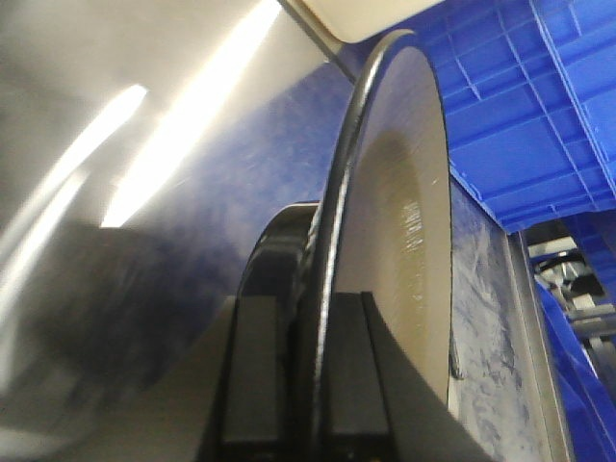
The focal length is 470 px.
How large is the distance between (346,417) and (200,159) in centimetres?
22.5

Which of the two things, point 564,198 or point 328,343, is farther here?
point 564,198

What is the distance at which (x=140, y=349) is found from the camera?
8.23 inches

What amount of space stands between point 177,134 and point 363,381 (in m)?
0.221

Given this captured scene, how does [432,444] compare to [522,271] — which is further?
[522,271]

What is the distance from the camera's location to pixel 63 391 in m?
0.180

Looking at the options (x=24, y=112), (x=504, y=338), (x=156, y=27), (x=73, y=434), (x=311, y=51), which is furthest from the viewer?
(x=504, y=338)

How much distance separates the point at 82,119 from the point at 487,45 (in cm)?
40.4

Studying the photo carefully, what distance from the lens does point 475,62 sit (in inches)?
19.50

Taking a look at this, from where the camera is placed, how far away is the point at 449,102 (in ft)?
1.780

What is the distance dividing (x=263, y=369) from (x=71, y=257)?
5.75 inches

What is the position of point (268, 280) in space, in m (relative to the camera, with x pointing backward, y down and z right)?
(-0.130, 0.019, -0.008)

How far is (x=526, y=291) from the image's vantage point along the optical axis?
0.827 meters

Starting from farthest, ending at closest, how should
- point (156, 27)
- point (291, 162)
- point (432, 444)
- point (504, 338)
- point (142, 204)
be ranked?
point (504, 338)
point (291, 162)
point (156, 27)
point (142, 204)
point (432, 444)

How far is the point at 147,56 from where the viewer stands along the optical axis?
0.276 m

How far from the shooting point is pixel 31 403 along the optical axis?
0.171 m

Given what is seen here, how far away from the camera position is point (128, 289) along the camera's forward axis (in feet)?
0.704

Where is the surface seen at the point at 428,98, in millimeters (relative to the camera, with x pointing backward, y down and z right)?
(-190, -45, 52)

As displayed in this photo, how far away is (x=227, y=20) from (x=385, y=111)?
23.6cm

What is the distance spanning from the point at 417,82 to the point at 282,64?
0.802ft

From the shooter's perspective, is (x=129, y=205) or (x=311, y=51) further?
(x=311, y=51)

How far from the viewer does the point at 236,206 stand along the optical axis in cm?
29.1

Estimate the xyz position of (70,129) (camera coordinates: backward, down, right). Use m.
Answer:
(-0.220, -0.037, -0.105)
